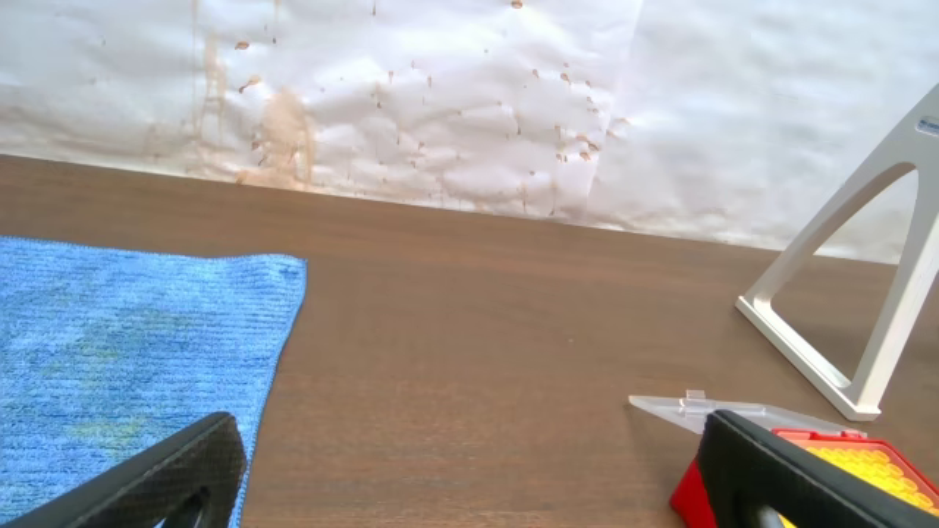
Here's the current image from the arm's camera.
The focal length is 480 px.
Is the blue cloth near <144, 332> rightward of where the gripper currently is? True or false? false
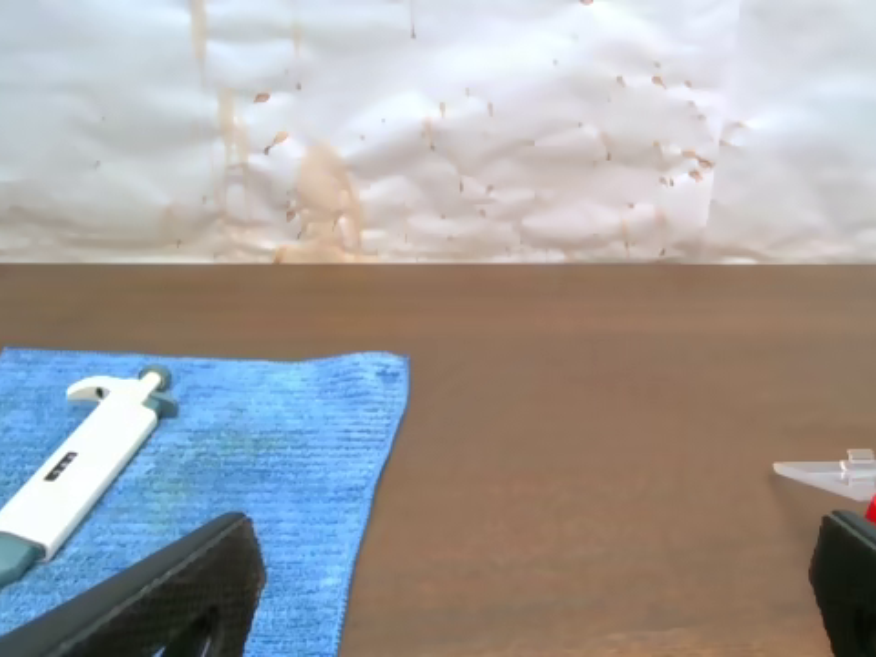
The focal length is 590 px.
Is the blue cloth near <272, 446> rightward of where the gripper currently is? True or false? false
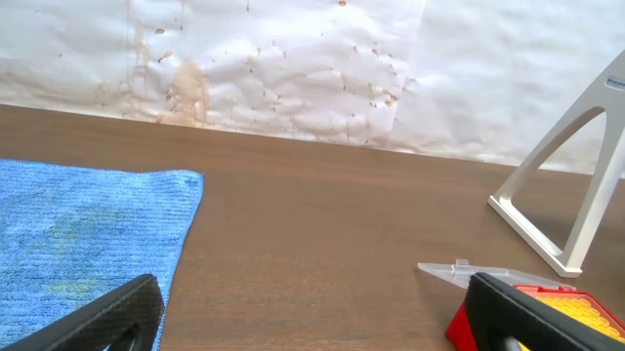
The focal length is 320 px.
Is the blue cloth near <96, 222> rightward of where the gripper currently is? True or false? false
